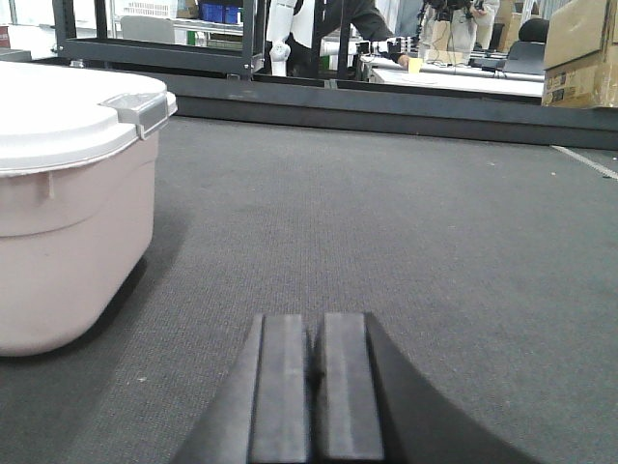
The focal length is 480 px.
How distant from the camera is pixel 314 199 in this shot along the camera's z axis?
0.614 metres

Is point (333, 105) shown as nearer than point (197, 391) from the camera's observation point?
No

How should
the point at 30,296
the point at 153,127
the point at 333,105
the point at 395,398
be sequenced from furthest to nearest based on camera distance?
1. the point at 333,105
2. the point at 153,127
3. the point at 30,296
4. the point at 395,398

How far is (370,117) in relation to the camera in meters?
0.975

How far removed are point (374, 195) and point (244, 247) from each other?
225 mm

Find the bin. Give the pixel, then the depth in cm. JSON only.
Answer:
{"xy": [68, 222], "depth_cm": 27.2}

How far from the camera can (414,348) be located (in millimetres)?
352

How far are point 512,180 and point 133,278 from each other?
1.882 feet

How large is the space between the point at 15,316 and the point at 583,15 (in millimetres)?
1127

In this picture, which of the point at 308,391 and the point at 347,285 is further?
the point at 347,285

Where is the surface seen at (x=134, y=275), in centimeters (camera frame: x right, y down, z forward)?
(-14.9, 5.2, 41.2)

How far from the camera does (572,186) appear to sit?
72.2 centimetres

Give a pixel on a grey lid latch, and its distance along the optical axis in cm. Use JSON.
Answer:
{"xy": [140, 107], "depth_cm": 33.0}

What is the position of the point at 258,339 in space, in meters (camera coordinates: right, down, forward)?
(-0.011, 0.026, 0.100)

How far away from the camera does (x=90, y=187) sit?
28.0 cm

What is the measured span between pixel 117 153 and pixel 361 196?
393 millimetres

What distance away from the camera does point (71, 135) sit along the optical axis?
0.255 metres

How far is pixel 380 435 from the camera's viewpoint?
76 millimetres

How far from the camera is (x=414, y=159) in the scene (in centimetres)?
82.5
